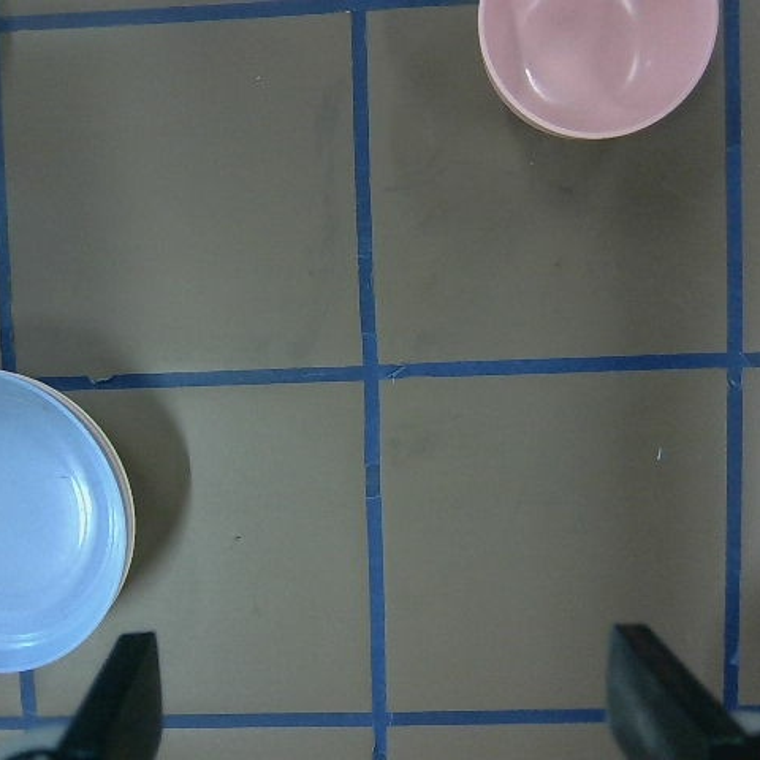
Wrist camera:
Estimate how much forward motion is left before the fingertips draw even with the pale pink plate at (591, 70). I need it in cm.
approx. 33.5 cm
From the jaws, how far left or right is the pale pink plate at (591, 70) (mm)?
right 157 mm
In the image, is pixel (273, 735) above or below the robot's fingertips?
below
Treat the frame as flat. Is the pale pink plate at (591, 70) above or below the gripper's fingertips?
above
